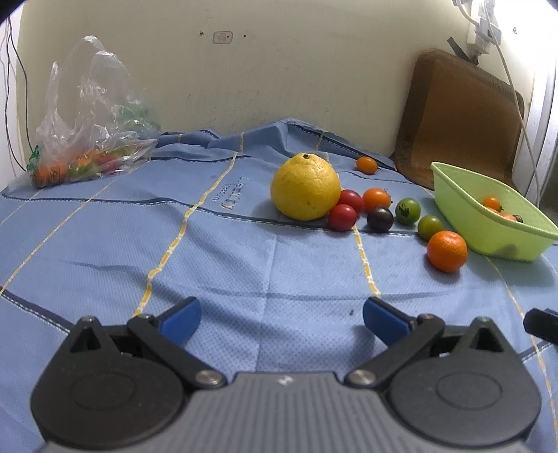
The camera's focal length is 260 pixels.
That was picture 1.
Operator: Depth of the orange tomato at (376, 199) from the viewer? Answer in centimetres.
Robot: 25.8 cm
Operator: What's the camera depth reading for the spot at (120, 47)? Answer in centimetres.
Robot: 31.2 cm
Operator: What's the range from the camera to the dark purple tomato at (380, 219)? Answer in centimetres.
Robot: 23.5 cm
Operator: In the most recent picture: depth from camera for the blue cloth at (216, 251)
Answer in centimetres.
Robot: 19.5 cm
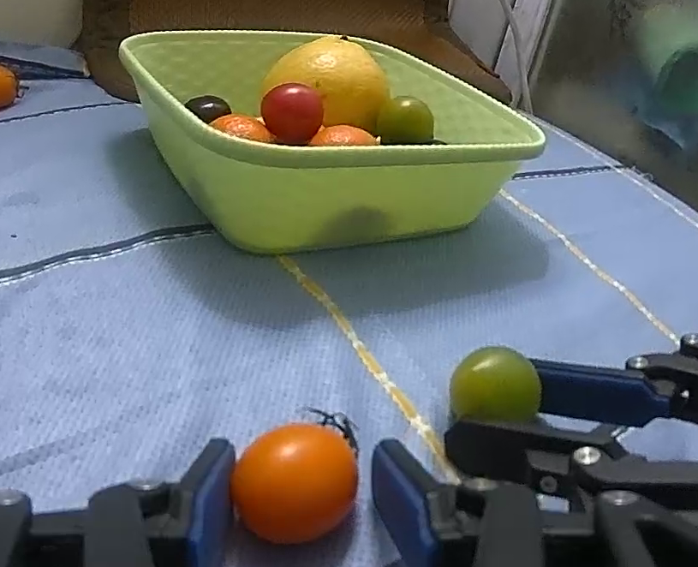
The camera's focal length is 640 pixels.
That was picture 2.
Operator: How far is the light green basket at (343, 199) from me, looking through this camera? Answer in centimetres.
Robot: 23.8 cm
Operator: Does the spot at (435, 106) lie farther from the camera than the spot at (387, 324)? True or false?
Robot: True
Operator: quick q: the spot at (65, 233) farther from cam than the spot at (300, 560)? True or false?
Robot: True
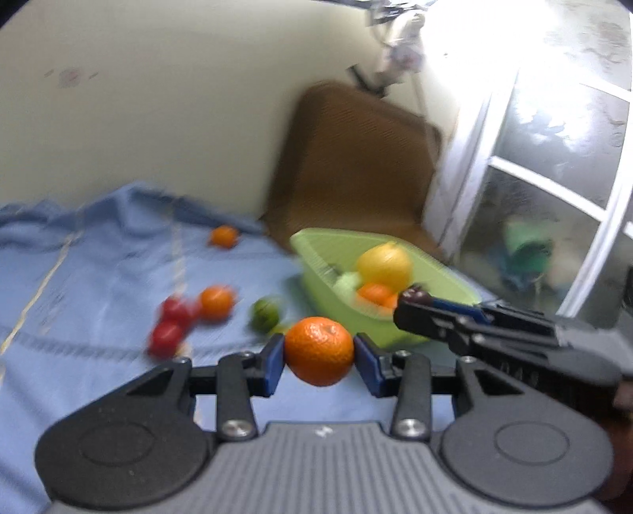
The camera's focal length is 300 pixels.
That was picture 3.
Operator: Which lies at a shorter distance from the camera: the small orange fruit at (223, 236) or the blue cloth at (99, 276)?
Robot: The blue cloth
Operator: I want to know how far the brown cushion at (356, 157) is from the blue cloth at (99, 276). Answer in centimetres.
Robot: 42.3 cm
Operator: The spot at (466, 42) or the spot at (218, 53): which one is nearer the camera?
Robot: The spot at (218, 53)
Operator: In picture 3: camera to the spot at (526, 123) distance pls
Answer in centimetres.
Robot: 47.5 cm
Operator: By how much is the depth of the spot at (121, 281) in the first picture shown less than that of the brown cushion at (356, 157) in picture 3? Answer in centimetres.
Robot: 32.1 cm
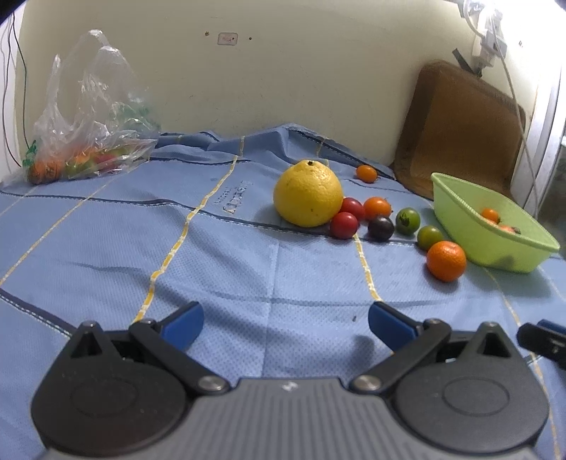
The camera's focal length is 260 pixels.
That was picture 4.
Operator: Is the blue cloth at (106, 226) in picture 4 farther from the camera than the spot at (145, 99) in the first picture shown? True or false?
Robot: False
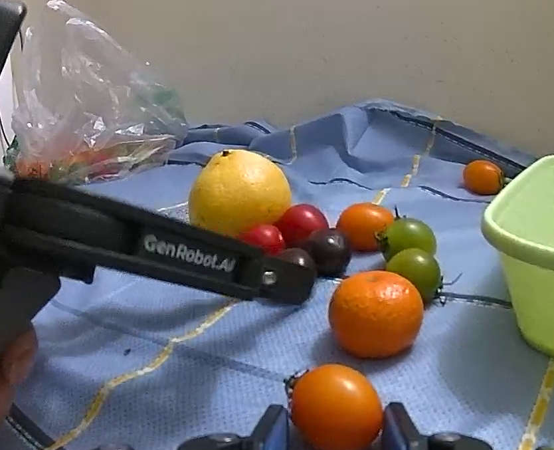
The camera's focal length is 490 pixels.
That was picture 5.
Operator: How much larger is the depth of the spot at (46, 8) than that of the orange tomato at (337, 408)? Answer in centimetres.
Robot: 34.2 cm
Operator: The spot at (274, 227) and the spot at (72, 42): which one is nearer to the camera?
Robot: The spot at (274, 227)
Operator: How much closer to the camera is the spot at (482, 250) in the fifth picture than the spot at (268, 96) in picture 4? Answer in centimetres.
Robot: 13.6 cm
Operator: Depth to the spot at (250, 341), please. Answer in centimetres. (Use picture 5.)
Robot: 21.6 cm
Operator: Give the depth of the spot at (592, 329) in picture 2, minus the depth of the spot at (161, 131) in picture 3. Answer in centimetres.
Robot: -6.4 cm
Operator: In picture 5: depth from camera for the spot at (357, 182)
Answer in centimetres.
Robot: 41.5 cm
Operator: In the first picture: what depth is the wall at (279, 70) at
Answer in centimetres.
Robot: 38.1 cm
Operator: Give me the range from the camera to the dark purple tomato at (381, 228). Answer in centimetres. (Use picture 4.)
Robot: 24.3 cm
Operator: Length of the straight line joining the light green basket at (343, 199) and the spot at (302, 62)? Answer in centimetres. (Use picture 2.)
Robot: 9.7 cm
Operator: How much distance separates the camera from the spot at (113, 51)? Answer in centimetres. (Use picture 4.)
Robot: 21.9 cm
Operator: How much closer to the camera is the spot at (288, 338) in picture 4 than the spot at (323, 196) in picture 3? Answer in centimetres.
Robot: 35.1 cm
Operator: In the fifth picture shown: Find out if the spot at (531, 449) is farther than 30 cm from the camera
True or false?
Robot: False
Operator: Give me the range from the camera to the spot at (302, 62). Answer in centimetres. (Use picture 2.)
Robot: 29.6 cm
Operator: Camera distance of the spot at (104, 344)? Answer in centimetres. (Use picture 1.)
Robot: 6.4 cm
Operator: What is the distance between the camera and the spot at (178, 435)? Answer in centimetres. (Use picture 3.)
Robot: 5.3 cm
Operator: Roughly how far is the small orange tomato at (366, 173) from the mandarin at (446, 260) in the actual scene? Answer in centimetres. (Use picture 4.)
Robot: 24.4 cm
